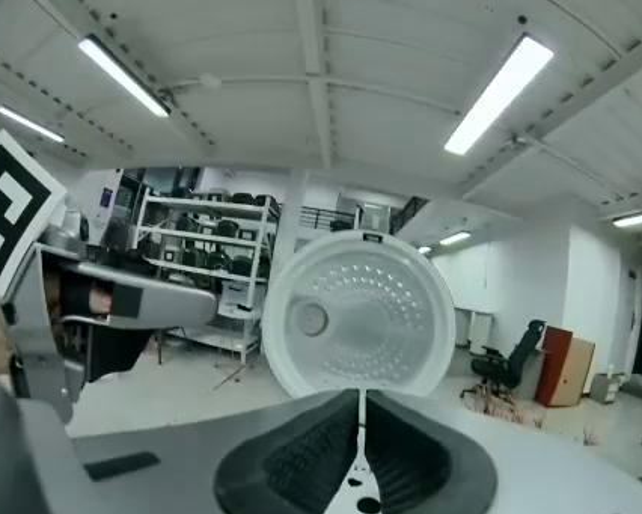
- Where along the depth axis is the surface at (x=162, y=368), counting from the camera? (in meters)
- roughly 2.09 m
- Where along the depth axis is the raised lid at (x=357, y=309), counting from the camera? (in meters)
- roughly 0.30 m
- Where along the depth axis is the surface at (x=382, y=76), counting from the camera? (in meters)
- roughly 1.62 m
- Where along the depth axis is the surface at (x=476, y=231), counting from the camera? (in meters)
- roughly 4.04 m
